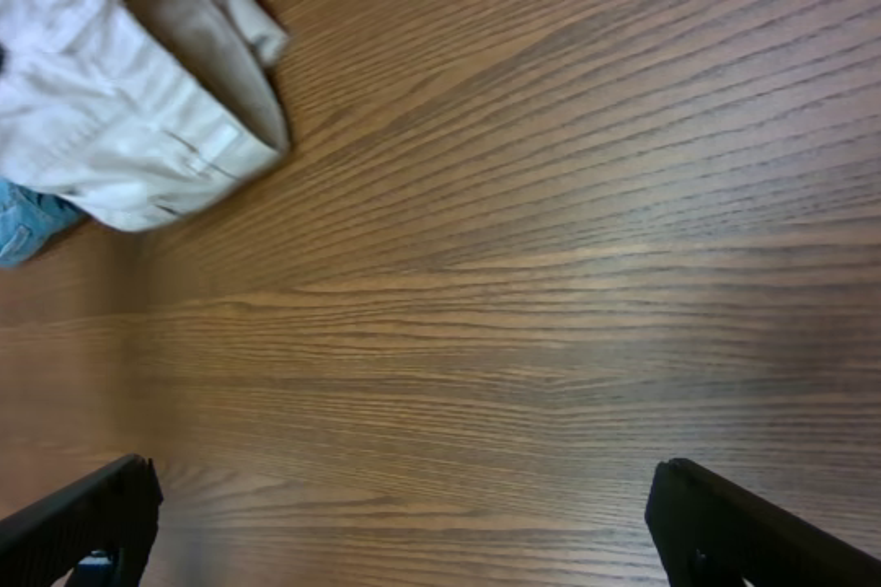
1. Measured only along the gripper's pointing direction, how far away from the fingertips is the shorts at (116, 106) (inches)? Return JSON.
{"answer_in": 11.4}
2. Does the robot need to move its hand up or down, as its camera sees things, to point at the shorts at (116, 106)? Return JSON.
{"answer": "up"}
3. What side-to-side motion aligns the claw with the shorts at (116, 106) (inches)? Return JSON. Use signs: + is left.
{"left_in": 7.4}
